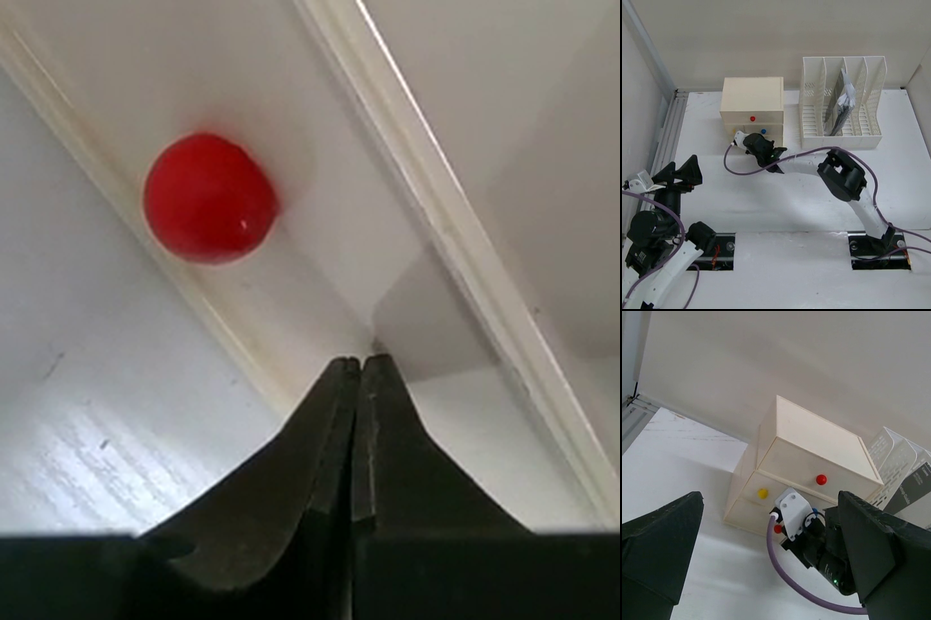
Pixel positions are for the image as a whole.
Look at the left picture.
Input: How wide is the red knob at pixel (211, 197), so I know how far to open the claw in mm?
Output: 19 millimetres
